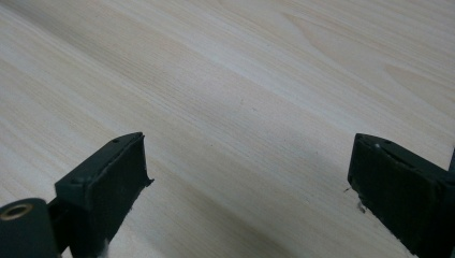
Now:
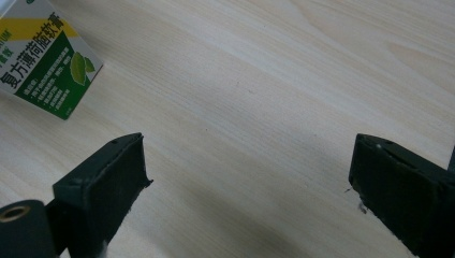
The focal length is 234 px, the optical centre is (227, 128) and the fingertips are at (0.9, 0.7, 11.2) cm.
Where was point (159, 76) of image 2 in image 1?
[166, 92]
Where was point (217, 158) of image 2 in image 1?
[222, 173]
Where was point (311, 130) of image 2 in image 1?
[313, 147]
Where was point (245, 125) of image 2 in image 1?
[249, 141]
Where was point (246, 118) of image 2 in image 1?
[250, 135]
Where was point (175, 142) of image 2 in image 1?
[181, 157]
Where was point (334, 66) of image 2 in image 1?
[334, 85]
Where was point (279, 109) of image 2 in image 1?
[282, 126]
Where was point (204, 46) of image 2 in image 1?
[210, 64]
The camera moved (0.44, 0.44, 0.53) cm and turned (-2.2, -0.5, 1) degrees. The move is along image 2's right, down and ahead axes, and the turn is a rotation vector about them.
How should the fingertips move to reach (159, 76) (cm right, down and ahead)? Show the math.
Match in image 1: (166, 92)
Lens distortion: small
Corrected for the turn = (166, 92) rotated by (2.2, 0.5, -1) degrees = (167, 84)
Disparity in x = 167 - 159 = 8 px, too small to triangulate
Estimated depth ≈ 15.5 cm
Right of the camera = (x - centre x) * depth / focal length = (159 - 227) * 15.5 / 234 = -4.5 cm
Down from the camera = (y - centre y) * depth / focal length = (76 - 128) * 15.5 / 234 = -3.4 cm
From the fingertips = (right, down, depth) - fingertips = (-4.5, -3.4, 15.5) - (0.9, 0.7, 11.2) = (-5.4, -4.1, 4.3) cm
Between the fingers? no
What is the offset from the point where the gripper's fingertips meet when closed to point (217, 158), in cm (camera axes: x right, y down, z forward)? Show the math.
Match in image 1: (222, 173)
Lens distortion: small
Corrected for the turn = (222, 173) rotated by (2.2, 0.5, -1) degrees = (225, 164)
Disparity in x = 225 - 217 = 8 px, too small to triangulate
Estimated depth ≈ 13.7 cm
Right of the camera = (x - centre x) * depth / focal length = (217 - 227) * 13.7 / 234 = -0.6 cm
Down from the camera = (y - centre y) * depth / focal length = (158 - 128) * 13.7 / 234 = 1.8 cm
From the fingertips = (right, down, depth) - fingertips = (-0.6, 1.8, 13.7) - (0.9, 0.7, 11.2) = (-1.5, 1.1, 2.5) cm
Between the fingers? no
